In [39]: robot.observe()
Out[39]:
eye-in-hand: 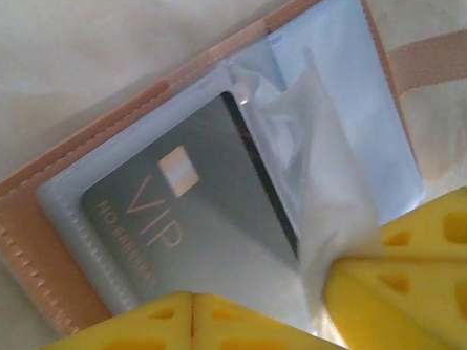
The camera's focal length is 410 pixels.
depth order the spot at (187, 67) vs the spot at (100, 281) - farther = spot at (187, 67)
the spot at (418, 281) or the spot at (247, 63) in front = spot at (418, 281)
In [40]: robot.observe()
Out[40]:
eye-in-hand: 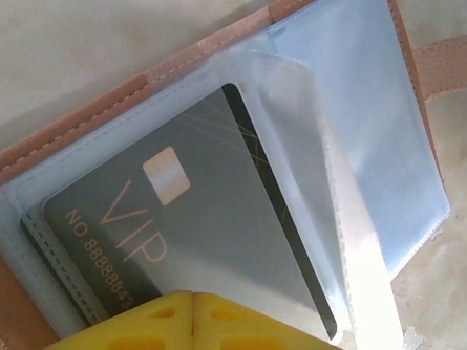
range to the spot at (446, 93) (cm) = 17.5
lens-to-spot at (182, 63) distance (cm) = 10.1
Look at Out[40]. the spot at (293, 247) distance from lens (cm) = 11.6
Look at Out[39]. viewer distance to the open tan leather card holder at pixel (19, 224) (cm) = 8.5
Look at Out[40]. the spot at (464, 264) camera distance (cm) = 20.6
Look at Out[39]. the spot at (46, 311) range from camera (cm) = 9.2
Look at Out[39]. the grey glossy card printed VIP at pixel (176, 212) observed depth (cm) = 10.1
